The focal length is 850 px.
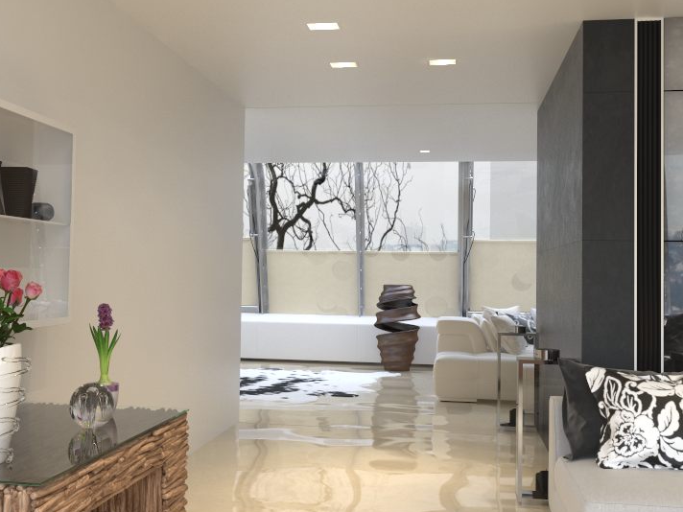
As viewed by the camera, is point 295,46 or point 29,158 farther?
point 295,46

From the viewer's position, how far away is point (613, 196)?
5.07 m

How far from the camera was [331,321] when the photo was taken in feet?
42.5

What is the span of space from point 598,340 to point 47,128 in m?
3.29

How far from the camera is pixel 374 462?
6.24m

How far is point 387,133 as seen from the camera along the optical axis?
30.3ft

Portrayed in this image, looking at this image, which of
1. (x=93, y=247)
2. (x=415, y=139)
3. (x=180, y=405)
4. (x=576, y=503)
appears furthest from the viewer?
(x=415, y=139)

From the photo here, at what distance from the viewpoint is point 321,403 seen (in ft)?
29.6

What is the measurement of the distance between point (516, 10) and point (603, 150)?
3.18 feet

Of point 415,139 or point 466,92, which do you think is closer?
point 466,92

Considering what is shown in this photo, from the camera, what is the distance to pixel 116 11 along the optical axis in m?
4.84

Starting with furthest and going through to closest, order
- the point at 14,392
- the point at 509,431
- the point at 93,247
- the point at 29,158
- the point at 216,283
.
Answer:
the point at 509,431
the point at 216,283
the point at 93,247
the point at 29,158
the point at 14,392

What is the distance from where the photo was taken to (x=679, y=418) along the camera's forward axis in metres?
4.20

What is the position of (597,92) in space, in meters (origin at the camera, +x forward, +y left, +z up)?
(5.09, -1.51, 0.97)

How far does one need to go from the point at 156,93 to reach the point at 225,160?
175 cm

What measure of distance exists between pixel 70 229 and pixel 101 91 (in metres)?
1.07

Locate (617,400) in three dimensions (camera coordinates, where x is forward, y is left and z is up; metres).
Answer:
(4.33, -1.37, -0.72)

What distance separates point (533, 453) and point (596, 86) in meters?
2.22

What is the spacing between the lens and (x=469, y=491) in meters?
5.49

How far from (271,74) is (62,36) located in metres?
2.52

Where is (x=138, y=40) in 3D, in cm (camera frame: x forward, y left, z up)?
(519, 126, 133)

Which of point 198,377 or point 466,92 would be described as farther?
point 466,92

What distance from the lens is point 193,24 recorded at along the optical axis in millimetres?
5212
